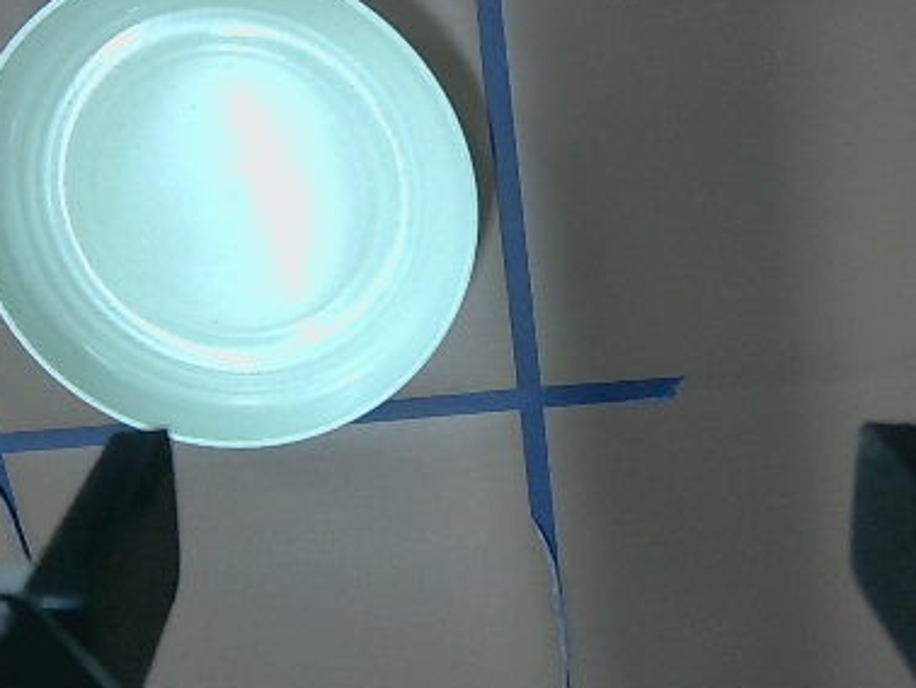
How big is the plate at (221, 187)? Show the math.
Real span: about 19.6 cm
Opposite edges: (35, 15), (404, 383)
Span in pixels = sqrt((404 - 35)^2 + (383 - 15)^2) = 521 px
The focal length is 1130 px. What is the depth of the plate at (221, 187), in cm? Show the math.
Depth = focal length * real span / span in pixels = 1130 * 19.6 / 521 = 42.5 cm
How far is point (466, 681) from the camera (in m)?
0.52
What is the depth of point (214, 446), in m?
0.49
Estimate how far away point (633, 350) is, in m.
0.46
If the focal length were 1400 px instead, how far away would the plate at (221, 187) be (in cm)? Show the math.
Depth = focal length * real span / span in pixels = 1400 * 19.6 / 521 = 52.7 cm
